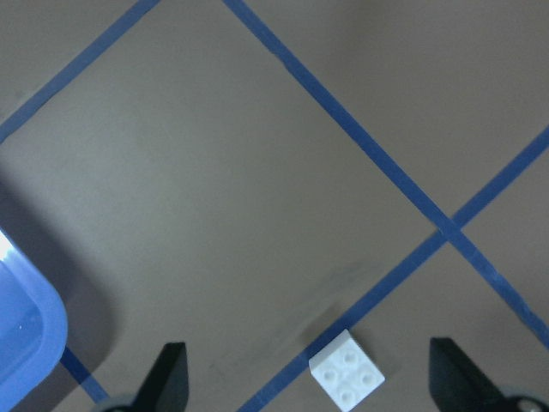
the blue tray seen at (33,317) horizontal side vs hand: left
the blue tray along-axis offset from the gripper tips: 0.10 meters
